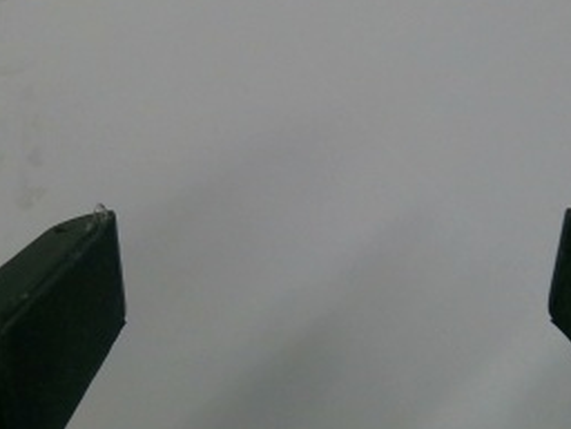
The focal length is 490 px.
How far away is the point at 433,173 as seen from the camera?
0.19 metres

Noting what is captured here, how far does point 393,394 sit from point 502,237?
6.9 centimetres

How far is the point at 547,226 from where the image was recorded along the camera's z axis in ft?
0.57

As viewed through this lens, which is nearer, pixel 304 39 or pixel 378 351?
pixel 378 351

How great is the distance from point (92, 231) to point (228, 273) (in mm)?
92

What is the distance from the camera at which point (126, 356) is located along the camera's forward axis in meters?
0.16

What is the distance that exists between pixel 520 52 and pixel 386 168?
0.10m

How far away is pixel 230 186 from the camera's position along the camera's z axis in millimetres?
196

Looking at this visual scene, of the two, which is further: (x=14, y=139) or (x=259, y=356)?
(x=14, y=139)

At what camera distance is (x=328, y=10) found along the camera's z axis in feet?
0.84

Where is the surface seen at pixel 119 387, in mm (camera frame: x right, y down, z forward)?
(-53, 55, 154)

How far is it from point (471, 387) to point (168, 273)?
107 mm

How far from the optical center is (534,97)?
0.21 meters

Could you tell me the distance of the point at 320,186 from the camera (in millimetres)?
192

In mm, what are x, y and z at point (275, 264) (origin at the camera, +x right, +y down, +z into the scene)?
(-4, 18, 174)

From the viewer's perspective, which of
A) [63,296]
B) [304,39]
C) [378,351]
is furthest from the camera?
[304,39]

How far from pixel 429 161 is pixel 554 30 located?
0.351 ft

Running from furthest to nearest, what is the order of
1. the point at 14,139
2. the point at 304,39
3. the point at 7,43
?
the point at 7,43 > the point at 304,39 > the point at 14,139

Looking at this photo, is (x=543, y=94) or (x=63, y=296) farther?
(x=543, y=94)

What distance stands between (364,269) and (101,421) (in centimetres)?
9.7

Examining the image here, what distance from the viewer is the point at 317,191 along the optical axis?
0.19 meters

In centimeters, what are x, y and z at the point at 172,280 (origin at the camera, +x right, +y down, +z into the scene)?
(-4.0, 2.4, 17.4)

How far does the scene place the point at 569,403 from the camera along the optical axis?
140 mm
